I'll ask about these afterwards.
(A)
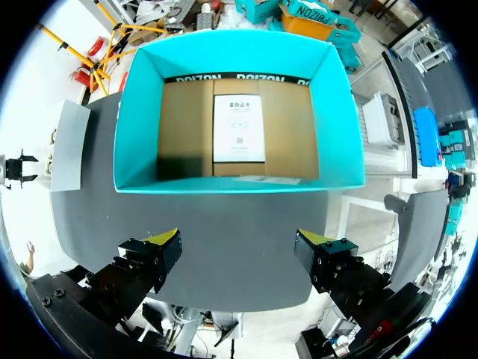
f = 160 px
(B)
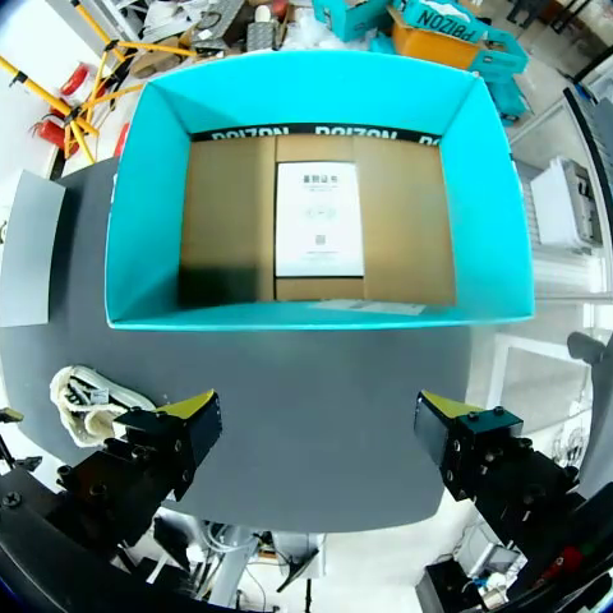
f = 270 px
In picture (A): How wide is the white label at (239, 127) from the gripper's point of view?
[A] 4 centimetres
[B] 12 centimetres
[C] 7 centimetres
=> [B]
